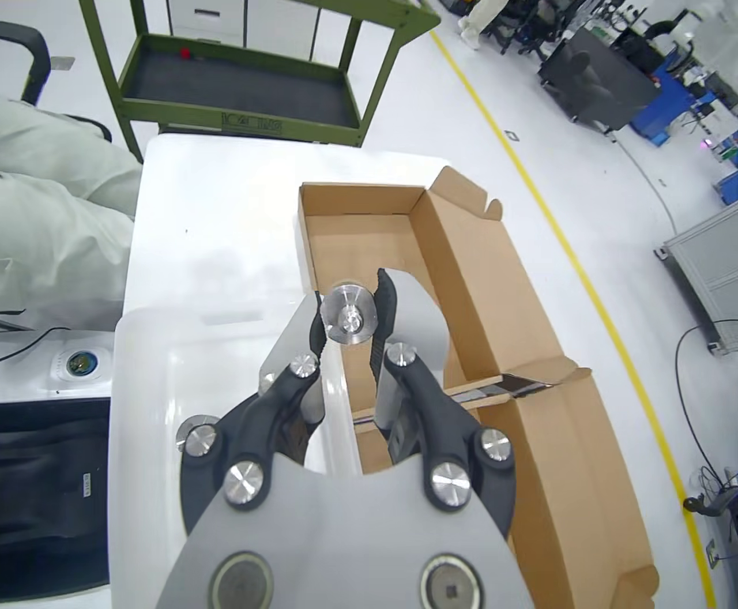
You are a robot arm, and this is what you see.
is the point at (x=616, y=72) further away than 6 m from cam Nope.
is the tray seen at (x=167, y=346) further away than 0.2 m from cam Yep.
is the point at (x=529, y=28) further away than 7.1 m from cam Nope.
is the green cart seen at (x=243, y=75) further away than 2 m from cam Nope.
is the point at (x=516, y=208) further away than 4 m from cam Nope.
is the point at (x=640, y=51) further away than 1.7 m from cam Yep.
